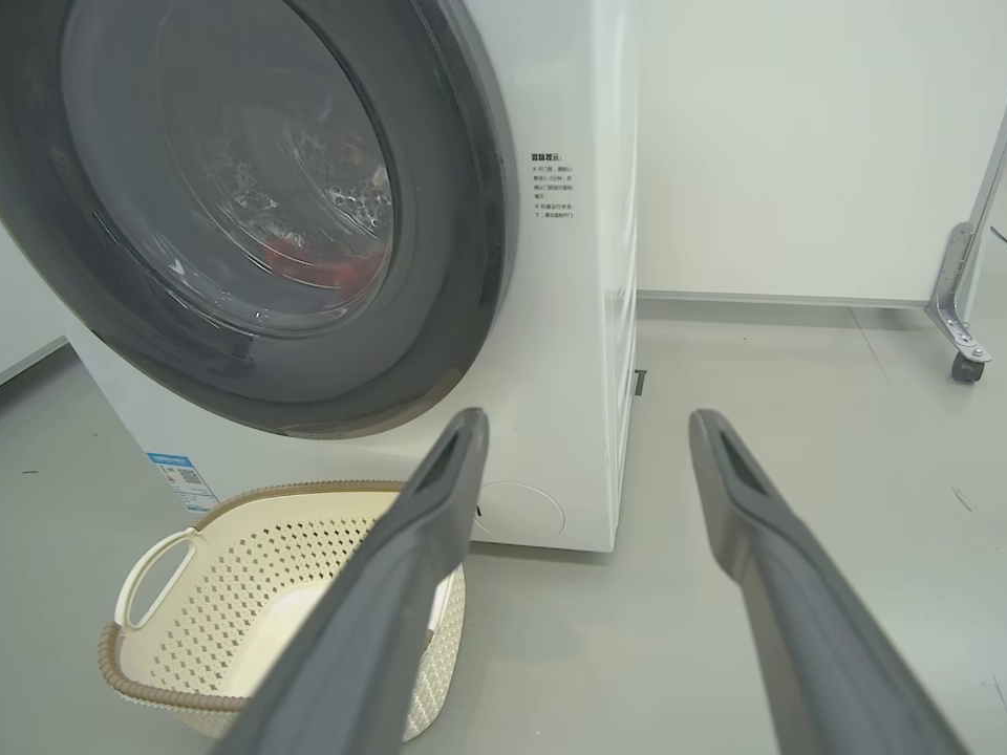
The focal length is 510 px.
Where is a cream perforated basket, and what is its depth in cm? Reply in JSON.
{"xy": [187, 659], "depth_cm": 47.4}
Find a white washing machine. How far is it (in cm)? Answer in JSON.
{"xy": [308, 181], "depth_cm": 44.5}
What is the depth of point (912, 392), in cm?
85.0
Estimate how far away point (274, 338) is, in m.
0.48
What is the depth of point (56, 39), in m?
0.36
